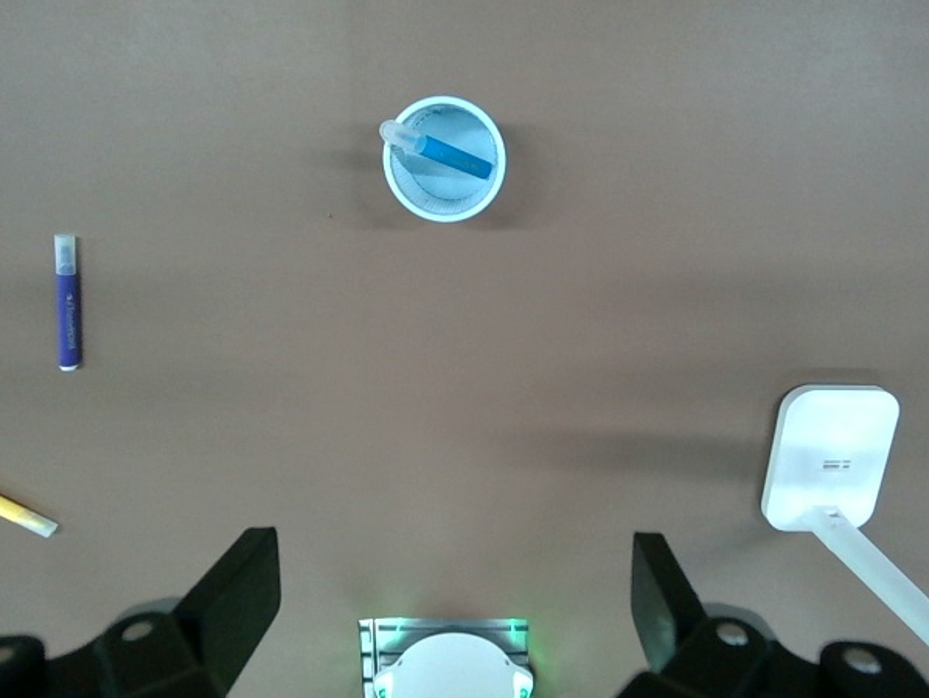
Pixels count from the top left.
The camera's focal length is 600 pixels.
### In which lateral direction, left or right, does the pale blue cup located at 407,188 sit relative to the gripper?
left

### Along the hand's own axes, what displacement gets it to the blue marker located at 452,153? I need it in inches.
1.0in left, then 6.3in up, then 13.2in forward

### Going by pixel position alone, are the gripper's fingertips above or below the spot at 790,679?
above

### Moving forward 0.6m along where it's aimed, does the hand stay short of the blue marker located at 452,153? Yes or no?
no

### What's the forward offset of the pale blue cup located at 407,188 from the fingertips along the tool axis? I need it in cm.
about 33.6cm

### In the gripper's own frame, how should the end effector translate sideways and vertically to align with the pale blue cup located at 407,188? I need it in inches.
2.4in left, then 5.2in up

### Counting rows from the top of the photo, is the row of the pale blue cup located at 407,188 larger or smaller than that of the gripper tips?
smaller

